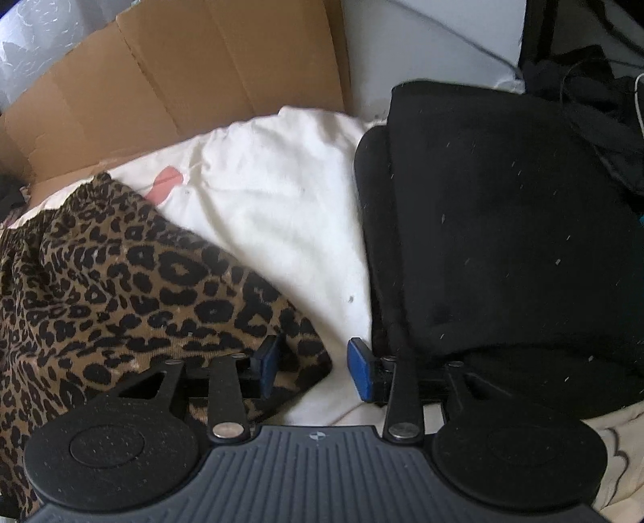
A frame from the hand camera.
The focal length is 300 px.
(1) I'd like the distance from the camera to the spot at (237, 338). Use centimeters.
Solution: 16.9
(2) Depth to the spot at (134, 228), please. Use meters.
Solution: 0.236
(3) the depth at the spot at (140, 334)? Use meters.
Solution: 0.168
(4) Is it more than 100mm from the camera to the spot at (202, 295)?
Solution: Yes.
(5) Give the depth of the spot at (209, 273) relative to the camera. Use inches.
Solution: 7.4
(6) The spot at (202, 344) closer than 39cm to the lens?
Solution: Yes.
